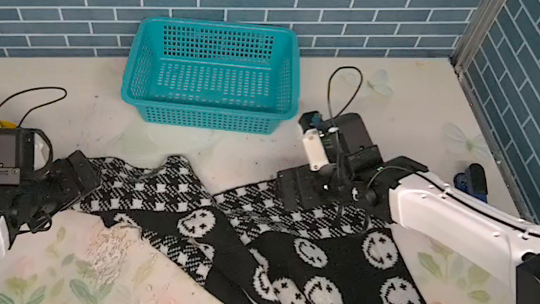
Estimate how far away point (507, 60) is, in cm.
110.2
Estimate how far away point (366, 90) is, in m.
1.189
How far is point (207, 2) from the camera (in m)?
1.150
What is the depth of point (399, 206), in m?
0.615
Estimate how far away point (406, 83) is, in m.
1.209
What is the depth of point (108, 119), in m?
1.116
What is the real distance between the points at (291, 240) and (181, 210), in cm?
19.8
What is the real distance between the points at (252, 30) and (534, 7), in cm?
55.3
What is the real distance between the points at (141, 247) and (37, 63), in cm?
54.4
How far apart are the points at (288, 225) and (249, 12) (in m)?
0.478
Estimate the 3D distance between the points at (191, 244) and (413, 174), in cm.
41.3
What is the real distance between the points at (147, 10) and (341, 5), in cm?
43.1
